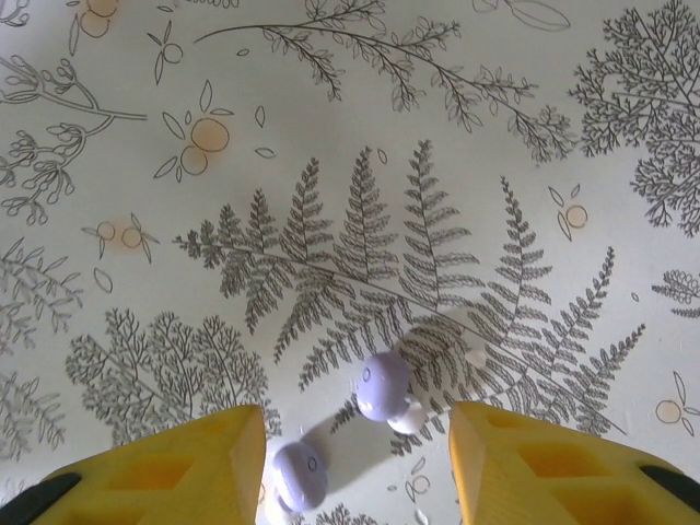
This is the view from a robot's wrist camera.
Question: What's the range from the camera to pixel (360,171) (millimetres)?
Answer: 143 mm.

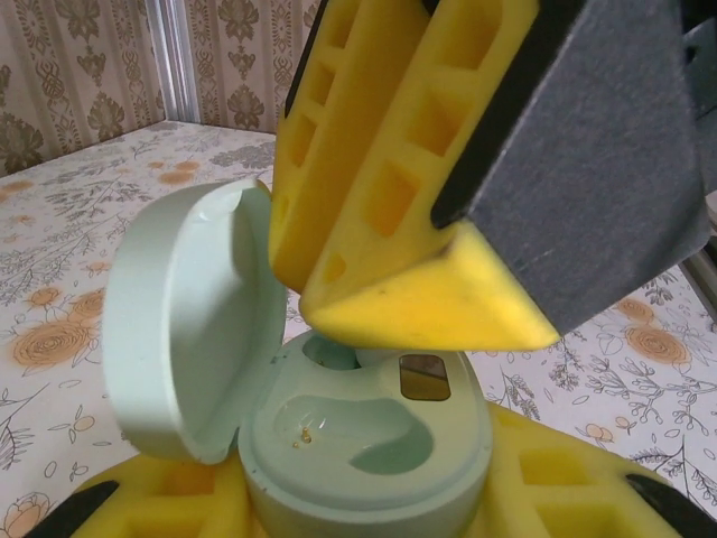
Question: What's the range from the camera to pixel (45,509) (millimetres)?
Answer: 187 mm.

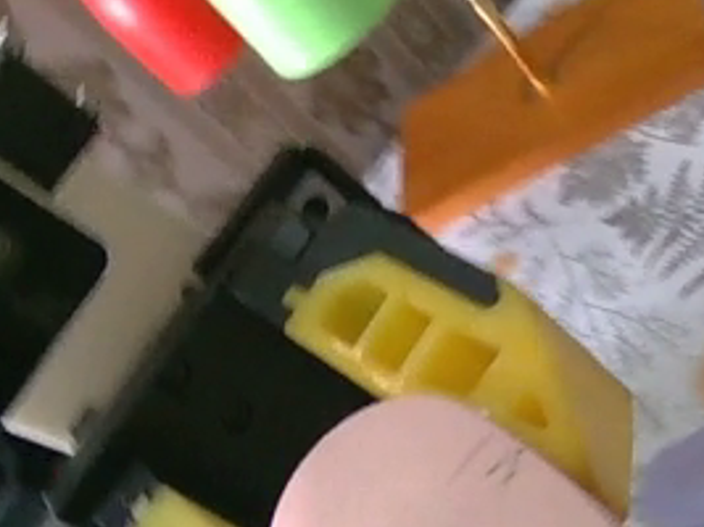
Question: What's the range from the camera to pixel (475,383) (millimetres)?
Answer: 156 mm.

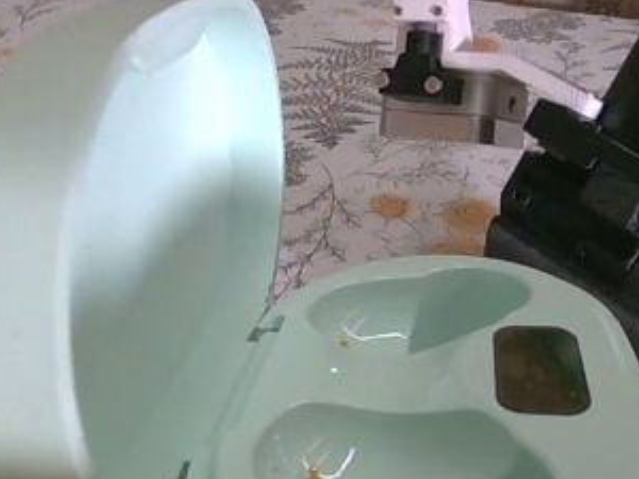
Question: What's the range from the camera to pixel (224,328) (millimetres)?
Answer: 92 mm.

